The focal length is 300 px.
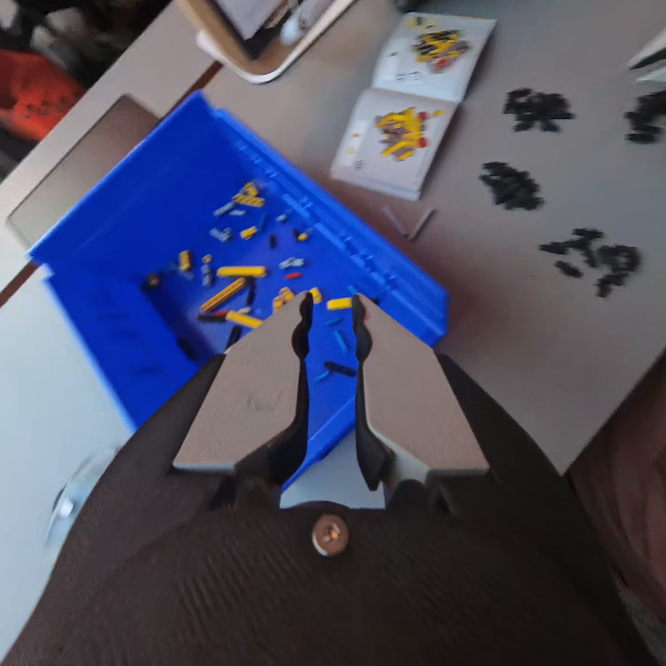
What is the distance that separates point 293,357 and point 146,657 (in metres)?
0.065

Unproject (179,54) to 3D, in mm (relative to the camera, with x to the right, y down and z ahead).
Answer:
(-222, -399, 421)

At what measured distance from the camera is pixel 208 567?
4.7 centimetres

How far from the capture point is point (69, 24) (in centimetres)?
162.9

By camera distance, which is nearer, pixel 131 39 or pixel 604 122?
pixel 604 122

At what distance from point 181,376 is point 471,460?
0.909 ft

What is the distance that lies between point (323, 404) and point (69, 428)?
292 millimetres

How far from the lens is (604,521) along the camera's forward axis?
12.83 inches

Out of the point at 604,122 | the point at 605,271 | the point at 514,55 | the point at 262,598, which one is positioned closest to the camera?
the point at 262,598

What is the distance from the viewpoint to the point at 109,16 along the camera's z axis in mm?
1532

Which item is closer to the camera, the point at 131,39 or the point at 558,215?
the point at 558,215

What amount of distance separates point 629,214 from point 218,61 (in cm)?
51.7

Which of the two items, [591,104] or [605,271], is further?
[591,104]

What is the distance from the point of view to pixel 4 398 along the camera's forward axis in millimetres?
368

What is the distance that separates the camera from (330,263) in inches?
12.25

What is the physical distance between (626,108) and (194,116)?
0.407 metres

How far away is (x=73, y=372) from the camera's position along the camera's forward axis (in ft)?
1.163

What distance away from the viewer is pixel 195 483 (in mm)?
62

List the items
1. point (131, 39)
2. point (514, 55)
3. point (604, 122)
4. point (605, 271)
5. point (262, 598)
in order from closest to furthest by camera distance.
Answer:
point (262, 598) < point (605, 271) < point (604, 122) < point (514, 55) < point (131, 39)

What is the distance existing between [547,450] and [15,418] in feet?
1.825

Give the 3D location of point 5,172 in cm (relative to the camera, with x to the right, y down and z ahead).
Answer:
(-173.8, -85.1, 157.8)

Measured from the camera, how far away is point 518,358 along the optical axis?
10.28 inches

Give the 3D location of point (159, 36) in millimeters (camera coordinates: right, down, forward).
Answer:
(-259, -442, 437)
